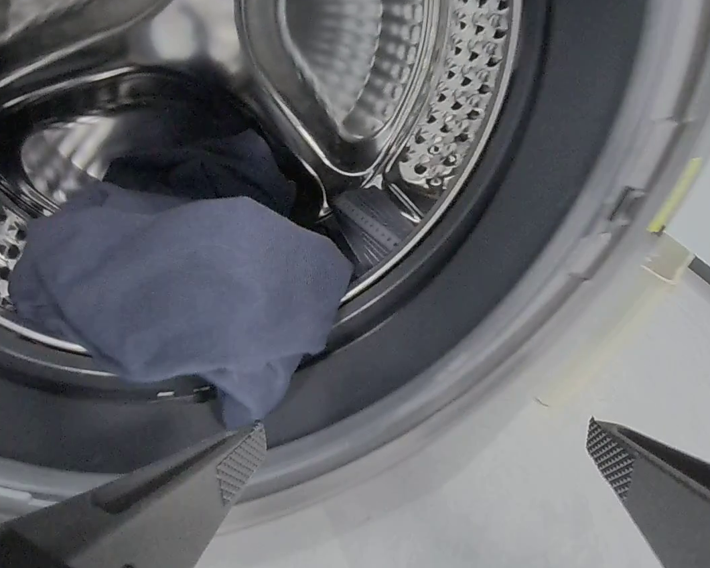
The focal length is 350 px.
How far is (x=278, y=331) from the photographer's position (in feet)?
0.493

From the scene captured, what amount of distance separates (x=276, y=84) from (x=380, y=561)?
54.9 centimetres

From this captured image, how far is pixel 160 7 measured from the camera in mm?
215

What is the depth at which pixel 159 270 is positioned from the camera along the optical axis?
0.130 metres

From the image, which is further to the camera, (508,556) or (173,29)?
(508,556)

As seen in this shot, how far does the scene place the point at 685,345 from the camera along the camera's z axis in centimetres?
86.3

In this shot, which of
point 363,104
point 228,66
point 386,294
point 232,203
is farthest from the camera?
point 363,104

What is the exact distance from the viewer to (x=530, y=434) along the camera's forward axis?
55.2 cm

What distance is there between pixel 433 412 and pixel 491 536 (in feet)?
1.206

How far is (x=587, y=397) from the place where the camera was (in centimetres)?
63.5

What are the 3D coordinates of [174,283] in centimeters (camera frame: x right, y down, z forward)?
(-7.0, 0.1, 13.1)

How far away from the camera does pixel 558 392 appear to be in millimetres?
559

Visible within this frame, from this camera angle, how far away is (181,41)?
0.244m

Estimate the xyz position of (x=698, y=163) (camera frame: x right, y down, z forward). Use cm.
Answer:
(19.4, -6.7, 13.0)

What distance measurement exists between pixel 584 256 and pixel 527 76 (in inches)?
3.71

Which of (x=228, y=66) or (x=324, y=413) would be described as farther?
(x=228, y=66)

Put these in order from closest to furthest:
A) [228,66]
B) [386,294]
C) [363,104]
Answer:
[386,294], [228,66], [363,104]

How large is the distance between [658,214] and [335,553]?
0.478 metres

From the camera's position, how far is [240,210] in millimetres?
146

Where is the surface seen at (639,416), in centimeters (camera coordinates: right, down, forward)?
(63.0, 32.5, 60.5)

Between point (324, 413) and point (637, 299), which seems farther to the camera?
point (637, 299)

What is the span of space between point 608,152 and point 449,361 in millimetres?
119

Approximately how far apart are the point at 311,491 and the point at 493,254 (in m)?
0.182
